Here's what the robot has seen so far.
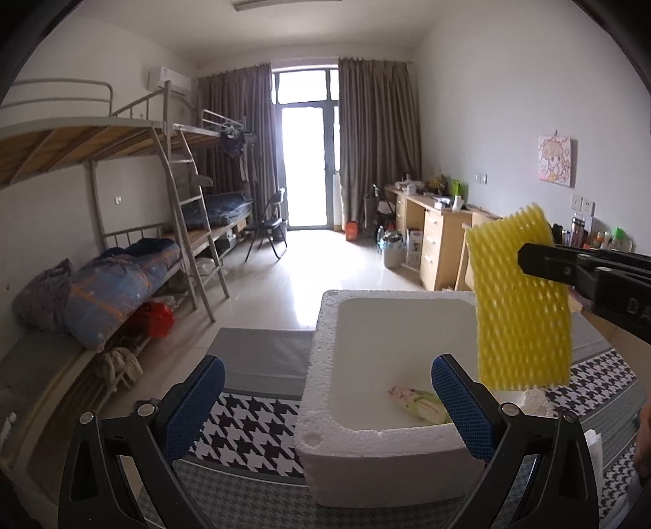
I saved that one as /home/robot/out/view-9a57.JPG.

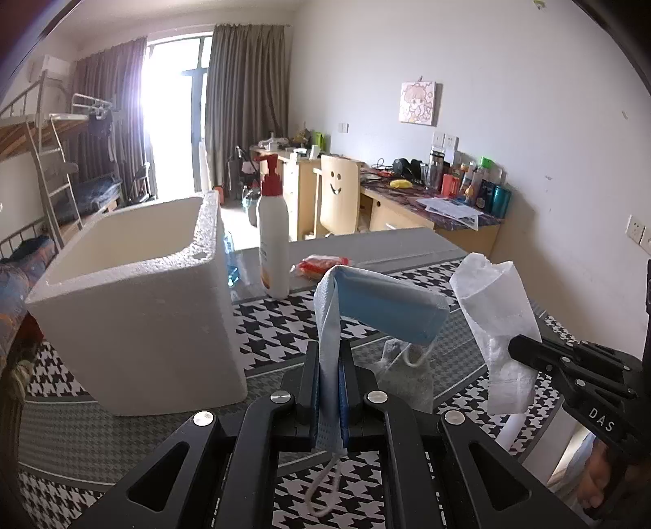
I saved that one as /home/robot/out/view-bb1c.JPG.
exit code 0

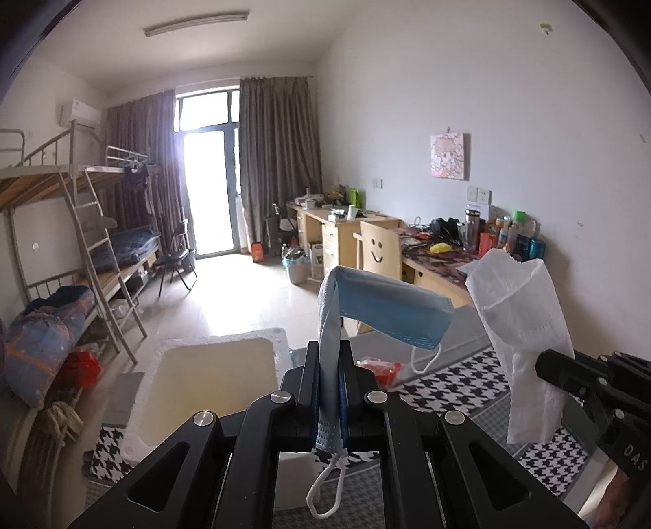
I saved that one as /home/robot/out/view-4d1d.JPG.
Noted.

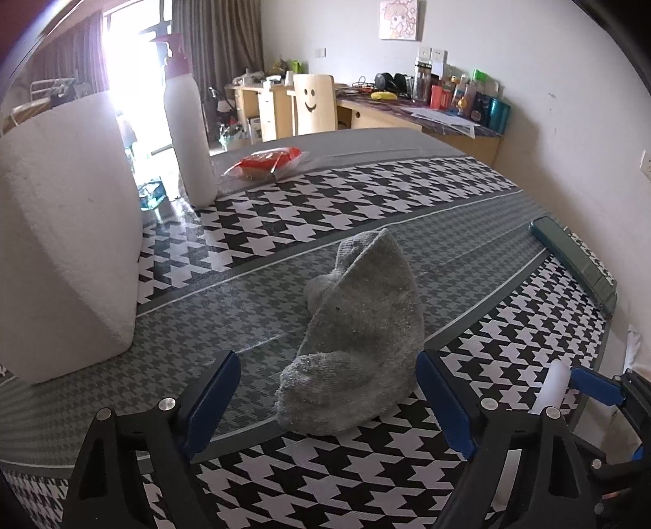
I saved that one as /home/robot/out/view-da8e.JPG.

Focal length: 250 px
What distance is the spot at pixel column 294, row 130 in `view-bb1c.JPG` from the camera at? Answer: Roughly 289.2 cm.
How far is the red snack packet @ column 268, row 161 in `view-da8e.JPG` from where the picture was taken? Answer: That's 25.6 cm.
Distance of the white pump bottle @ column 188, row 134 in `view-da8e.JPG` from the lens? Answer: That's 17.5 cm.
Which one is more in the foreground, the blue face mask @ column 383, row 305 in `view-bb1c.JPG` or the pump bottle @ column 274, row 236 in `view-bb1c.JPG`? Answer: Pretty sure it's the blue face mask.
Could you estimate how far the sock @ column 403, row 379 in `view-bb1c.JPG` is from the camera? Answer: 23.3 cm from the camera.
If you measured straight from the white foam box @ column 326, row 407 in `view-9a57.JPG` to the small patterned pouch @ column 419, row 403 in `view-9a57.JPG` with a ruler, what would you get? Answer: About 16.6 cm, straight-line.
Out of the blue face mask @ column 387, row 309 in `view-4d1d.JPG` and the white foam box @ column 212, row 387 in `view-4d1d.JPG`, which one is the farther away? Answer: The white foam box.
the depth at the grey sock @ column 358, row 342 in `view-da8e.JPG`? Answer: Its depth is about 12.3 cm.
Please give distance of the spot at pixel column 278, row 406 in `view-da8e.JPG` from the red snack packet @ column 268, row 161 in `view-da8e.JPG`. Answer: Estimated: 25.2 cm.
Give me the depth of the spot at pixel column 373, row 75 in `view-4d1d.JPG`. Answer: The spot at pixel column 373, row 75 in `view-4d1d.JPG` sits about 169.3 cm away.
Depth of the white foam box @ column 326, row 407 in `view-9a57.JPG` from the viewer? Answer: The depth is 13.5 cm.
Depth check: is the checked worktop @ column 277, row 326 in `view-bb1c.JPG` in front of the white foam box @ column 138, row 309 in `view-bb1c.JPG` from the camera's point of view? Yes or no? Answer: no
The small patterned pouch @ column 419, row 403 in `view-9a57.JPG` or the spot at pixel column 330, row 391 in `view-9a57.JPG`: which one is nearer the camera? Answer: It looks like the spot at pixel column 330, row 391 in `view-9a57.JPG` is nearer.
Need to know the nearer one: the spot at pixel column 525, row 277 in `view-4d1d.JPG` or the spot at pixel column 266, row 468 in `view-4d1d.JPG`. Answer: The spot at pixel column 266, row 468 in `view-4d1d.JPG` is closest.
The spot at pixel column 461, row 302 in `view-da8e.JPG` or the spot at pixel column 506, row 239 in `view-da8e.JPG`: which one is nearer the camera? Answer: The spot at pixel column 461, row 302 in `view-da8e.JPG` is in front.
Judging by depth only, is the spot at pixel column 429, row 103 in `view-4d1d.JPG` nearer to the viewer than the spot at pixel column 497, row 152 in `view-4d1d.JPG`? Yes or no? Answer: no
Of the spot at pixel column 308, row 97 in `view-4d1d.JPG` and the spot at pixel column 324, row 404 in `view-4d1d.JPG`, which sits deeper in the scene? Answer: The spot at pixel column 308, row 97 in `view-4d1d.JPG`, by depth.
